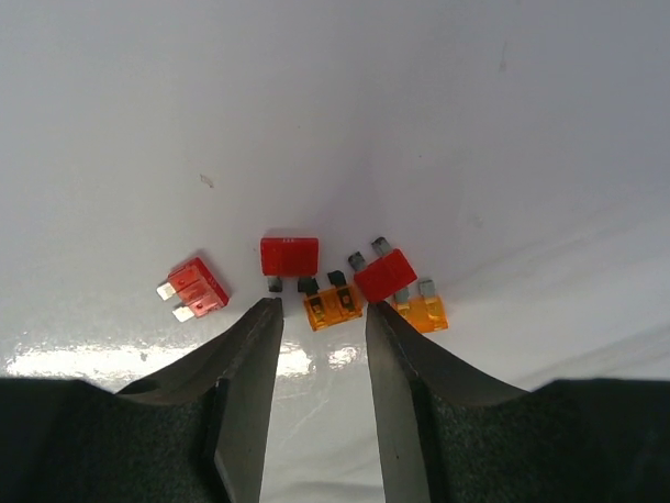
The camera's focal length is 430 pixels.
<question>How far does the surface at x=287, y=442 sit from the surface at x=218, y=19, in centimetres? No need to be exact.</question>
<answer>Straight line: 15 centimetres.</answer>
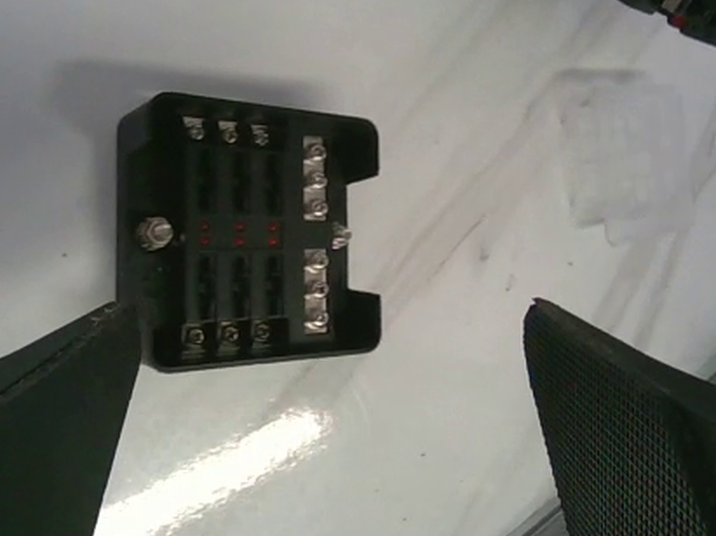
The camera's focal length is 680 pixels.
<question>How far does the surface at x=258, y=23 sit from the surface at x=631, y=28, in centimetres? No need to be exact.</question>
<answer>Straight line: 26 centimetres.</answer>
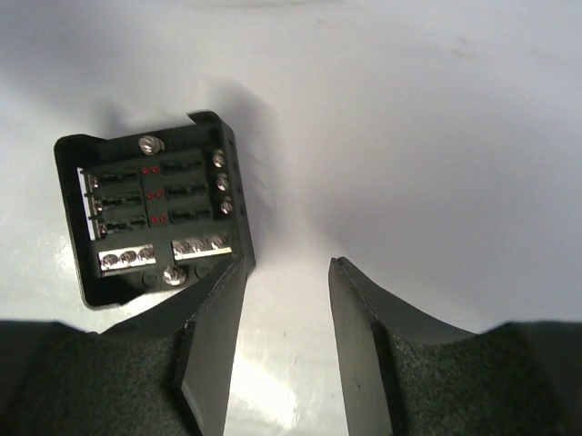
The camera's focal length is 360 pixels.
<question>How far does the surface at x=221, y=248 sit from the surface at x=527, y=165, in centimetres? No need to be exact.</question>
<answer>Straight line: 17 centimetres.</answer>
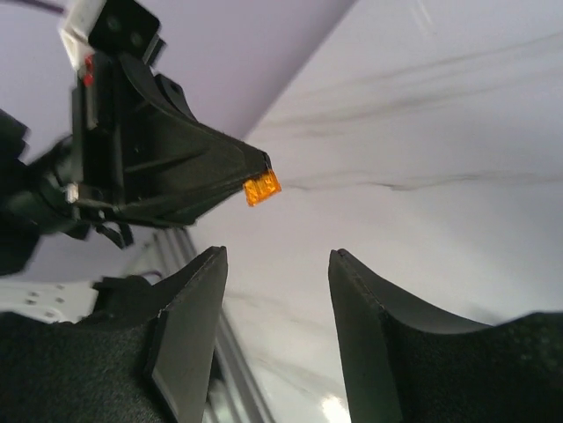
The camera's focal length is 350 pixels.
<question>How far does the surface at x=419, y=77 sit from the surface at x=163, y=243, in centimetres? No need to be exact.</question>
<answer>Straight line: 58 centimetres.</answer>
